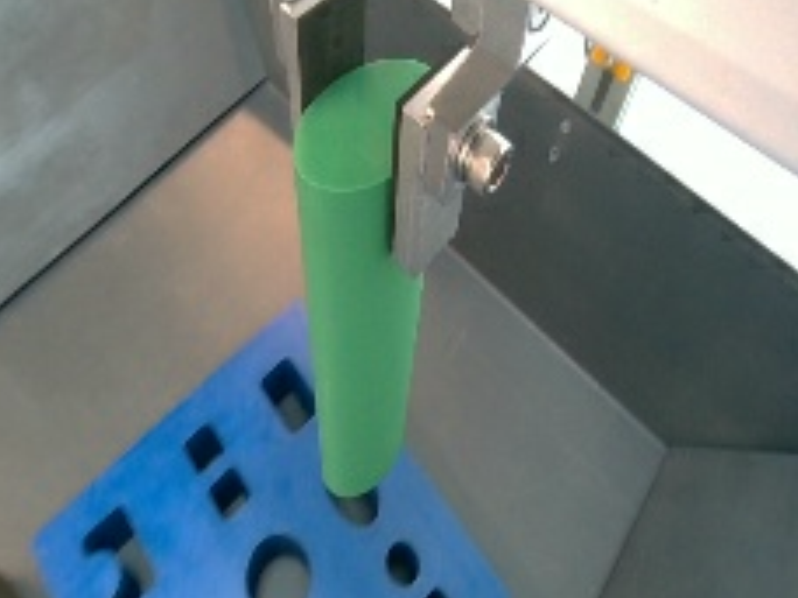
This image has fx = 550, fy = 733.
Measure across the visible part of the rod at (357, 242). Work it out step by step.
True size ~ 14.8 cm
Edges: (349, 498), (363, 68)
Size in pixels = sqrt((363 - 349)**2 + (498 - 68)**2) = 430 px
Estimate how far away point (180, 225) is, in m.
0.534
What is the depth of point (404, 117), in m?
0.114
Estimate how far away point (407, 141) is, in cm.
11.5
